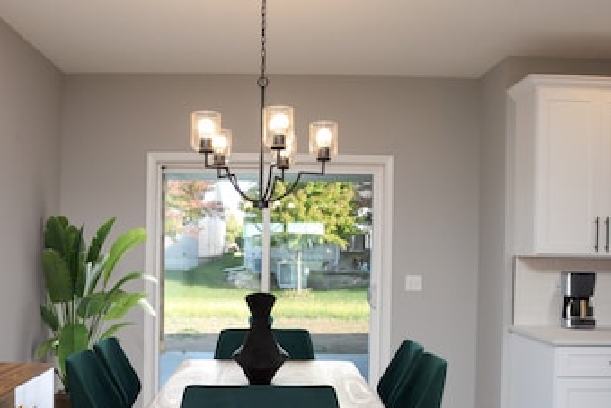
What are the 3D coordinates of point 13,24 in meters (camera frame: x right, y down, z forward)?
(-1.66, -1.02, 4.35)

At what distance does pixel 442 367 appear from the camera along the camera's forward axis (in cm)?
299

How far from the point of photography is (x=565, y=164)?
4.63m

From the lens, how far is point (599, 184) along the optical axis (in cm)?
466

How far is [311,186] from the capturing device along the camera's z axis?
566 cm

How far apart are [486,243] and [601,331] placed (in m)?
1.03

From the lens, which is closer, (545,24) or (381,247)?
(545,24)

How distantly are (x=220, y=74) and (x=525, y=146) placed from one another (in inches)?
84.8

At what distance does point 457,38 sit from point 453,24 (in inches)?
11.5

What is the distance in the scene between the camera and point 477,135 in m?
5.62

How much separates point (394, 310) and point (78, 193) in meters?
2.42

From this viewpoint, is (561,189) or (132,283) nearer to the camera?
(561,189)

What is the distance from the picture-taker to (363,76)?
557 cm

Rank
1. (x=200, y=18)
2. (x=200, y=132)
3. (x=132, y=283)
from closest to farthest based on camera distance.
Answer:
1. (x=200, y=132)
2. (x=200, y=18)
3. (x=132, y=283)

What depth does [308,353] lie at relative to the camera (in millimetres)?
4195

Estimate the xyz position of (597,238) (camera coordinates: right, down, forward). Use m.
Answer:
(1.73, 0.21, 4.64)

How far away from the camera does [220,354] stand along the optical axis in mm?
4132

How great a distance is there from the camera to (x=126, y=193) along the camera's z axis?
5470 mm

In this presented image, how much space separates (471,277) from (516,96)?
4.48 feet

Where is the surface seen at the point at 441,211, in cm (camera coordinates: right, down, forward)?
(97, 6, 557)

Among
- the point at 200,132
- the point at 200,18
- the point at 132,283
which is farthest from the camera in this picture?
the point at 132,283

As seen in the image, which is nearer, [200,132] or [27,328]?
[200,132]

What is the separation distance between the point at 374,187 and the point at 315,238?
57 centimetres
